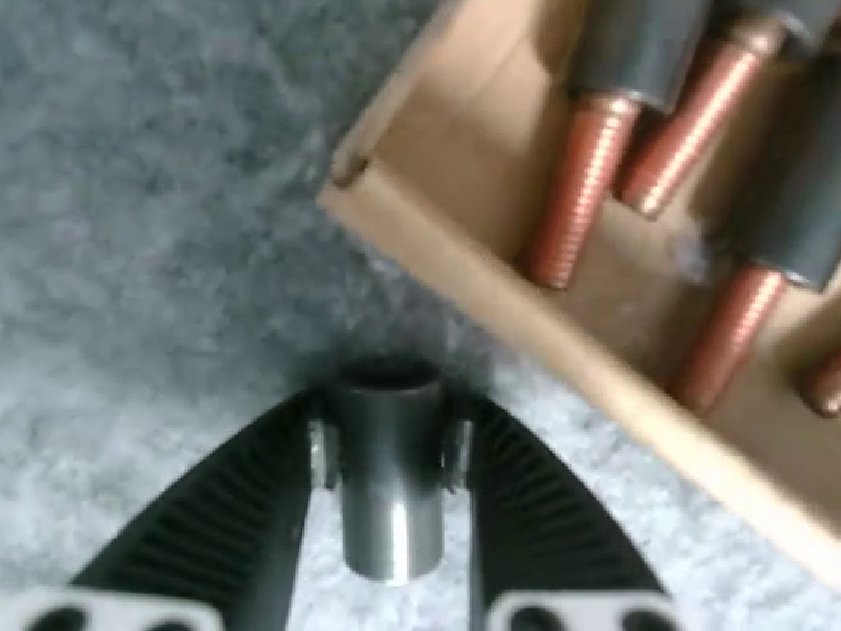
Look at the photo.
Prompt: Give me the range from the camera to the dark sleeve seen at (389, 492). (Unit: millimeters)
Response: 101

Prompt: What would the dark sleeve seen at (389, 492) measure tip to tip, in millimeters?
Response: 34

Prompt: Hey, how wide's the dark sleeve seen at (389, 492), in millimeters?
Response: 16

